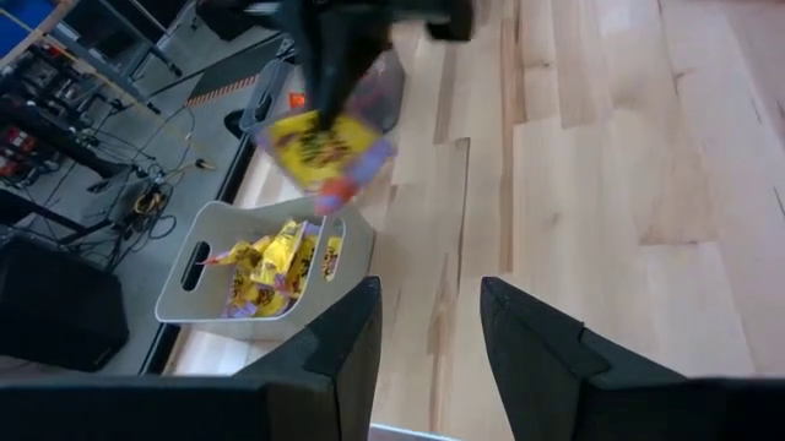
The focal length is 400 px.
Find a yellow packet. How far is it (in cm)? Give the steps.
Position in the image: (268, 275)
Edges: (265, 284), (290, 219)
Size in the image = sqrt((290 - 265)^2 + (284 - 219)^2) = 70 px
Physical size: about 7.3 cm
Distance = focal length * physical size / size in the image = 400 * 7.3 / 70 = 41.7 cm
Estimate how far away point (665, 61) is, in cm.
33.6
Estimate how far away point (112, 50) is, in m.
3.808
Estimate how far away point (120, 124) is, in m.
4.161
